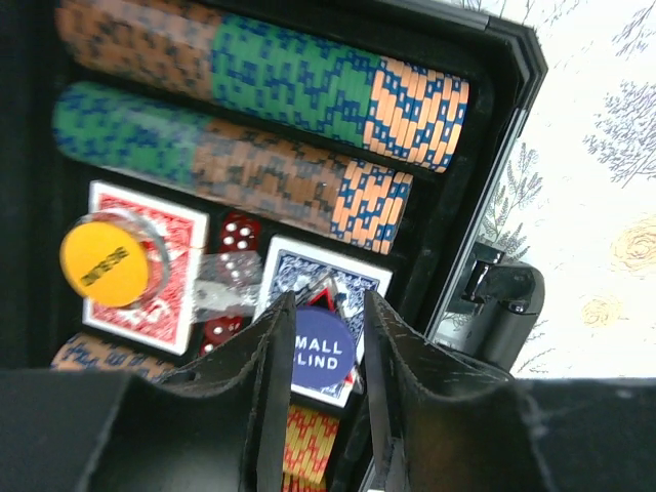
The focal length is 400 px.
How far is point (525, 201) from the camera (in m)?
0.210
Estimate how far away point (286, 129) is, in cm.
18.9
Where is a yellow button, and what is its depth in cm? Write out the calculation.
Location: (104, 260)
Opposite edges: (62, 245), (148, 281)
Size in the image = sqrt((148 - 62)^2 + (281 - 245)^2) = 93 px
Real size ≈ 5.0 cm
Depth = focal length * real size / size in the image = 400 * 5.0 / 93 = 21.5 cm
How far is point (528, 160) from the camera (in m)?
0.204
